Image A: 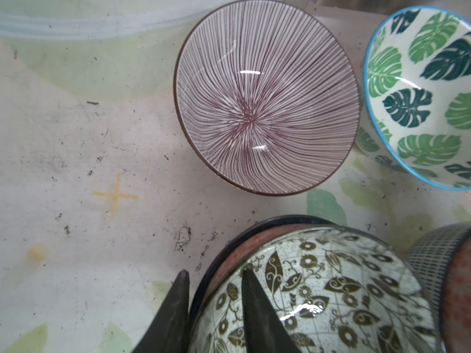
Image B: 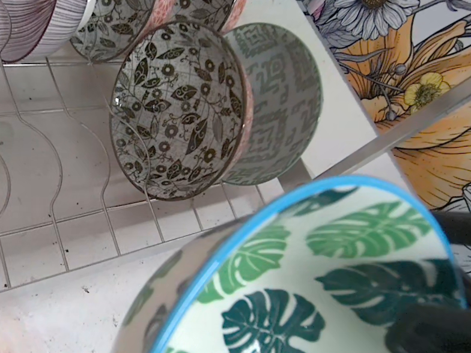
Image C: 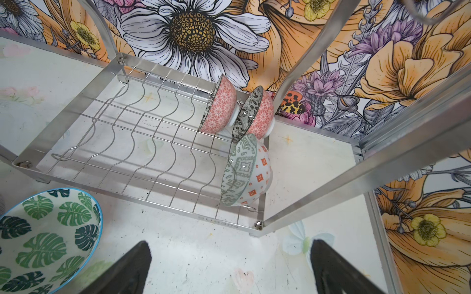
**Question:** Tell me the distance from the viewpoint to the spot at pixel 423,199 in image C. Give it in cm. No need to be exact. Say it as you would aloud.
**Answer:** Thirty-seven centimetres

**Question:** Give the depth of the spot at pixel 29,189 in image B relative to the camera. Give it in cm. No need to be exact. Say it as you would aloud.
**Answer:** Twenty-eight centimetres

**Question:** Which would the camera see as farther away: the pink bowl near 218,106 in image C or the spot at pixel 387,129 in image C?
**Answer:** The spot at pixel 387,129 in image C

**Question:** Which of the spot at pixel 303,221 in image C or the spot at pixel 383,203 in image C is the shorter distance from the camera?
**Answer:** The spot at pixel 303,221 in image C

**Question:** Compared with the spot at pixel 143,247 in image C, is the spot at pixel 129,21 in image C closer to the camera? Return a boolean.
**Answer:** False

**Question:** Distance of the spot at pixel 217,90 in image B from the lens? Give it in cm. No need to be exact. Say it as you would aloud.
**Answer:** Thirty-two centimetres

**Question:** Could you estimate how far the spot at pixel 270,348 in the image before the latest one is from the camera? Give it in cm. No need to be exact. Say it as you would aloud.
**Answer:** Fifteen centimetres

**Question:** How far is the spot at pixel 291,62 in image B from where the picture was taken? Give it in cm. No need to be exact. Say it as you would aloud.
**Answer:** Thirty-three centimetres

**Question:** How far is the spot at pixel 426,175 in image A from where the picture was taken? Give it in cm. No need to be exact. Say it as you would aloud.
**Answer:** Fifteen centimetres

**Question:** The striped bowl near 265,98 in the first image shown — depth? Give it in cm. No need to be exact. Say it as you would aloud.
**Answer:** Sixteen centimetres

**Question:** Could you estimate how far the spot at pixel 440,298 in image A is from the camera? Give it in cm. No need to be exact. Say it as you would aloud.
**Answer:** Twelve centimetres

